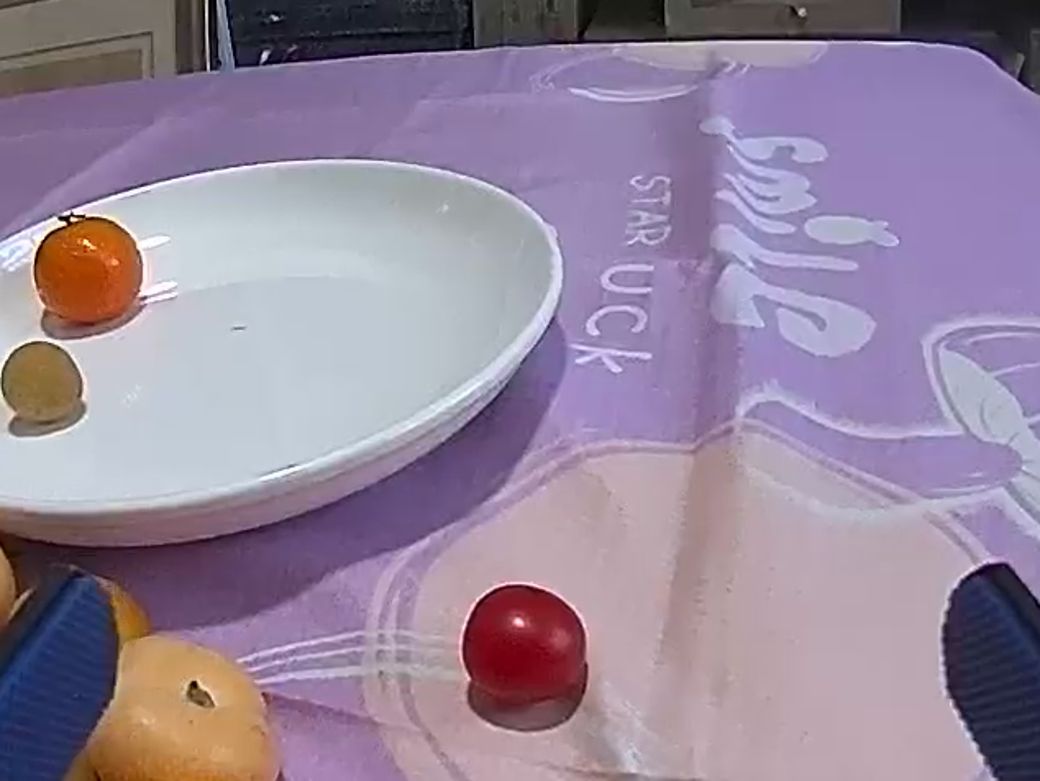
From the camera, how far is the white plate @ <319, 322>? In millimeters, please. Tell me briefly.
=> The white plate @ <319, 322> is at a depth of 374 mm.
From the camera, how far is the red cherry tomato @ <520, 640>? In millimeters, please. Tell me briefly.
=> The red cherry tomato @ <520, 640> is at a depth of 209 mm.
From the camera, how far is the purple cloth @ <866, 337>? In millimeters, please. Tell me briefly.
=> The purple cloth @ <866, 337> is at a depth of 350 mm.
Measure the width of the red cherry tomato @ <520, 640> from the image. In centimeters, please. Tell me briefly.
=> The real-world width of the red cherry tomato @ <520, 640> is close to 2.7 cm.
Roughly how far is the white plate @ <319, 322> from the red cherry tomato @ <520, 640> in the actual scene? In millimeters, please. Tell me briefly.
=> The white plate @ <319, 322> and the red cherry tomato @ <520, 640> are 193 mm apart.
